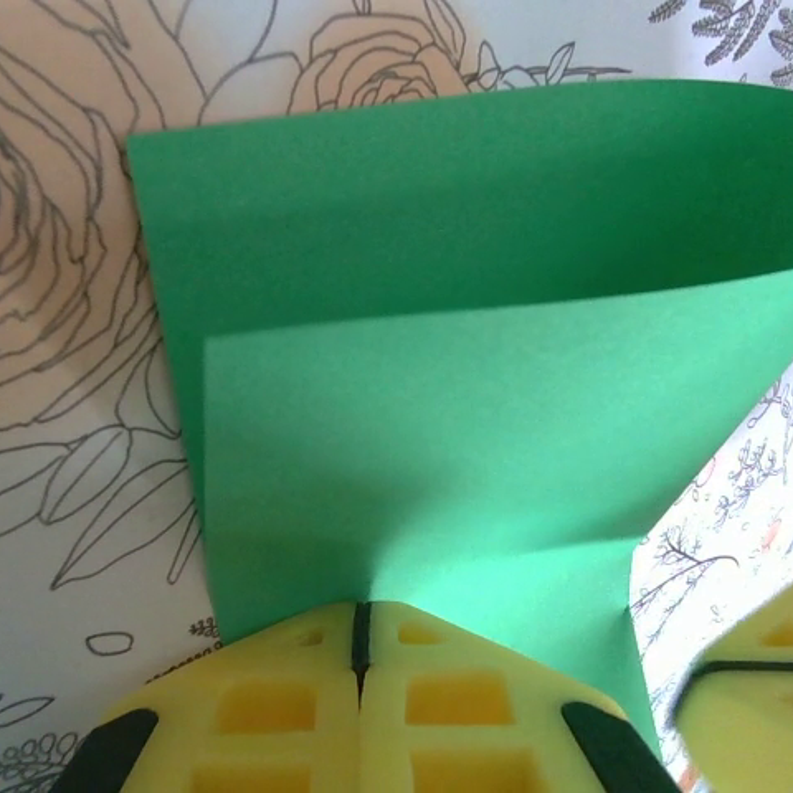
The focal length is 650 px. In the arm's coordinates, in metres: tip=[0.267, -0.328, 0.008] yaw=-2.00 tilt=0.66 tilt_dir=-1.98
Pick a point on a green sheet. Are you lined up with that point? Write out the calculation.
Green sheet: pixel (443, 453)
Where the gripper would land if lowered straight down: (352, 629)
Gap right in the picture: about 0.008 m
Gap up in the picture: about 0.030 m
Picture right, in the arm's axes = (cos(yaw), sin(yaw)) = (cos(-2.00), sin(-2.00)) = (-0.416, -0.909)
Picture up, in the arm's axes = (-sin(yaw), cos(yaw)) = (0.909, -0.416)
Move = gap right * picture right + gap up * picture up = 0.008 * (-0.416, -0.909) + 0.030 * (0.909, -0.416) = (0.024, -0.020) m
Goal = tip + move = (0.267, -0.328) + (0.024, -0.020) = (0.291, -0.348) m
Distance to move = sqrt(0.024^2 + (-0.020)^2) = 0.031 m
Lined up (within 0.02 m)? 0.031 >= 0.02, so no
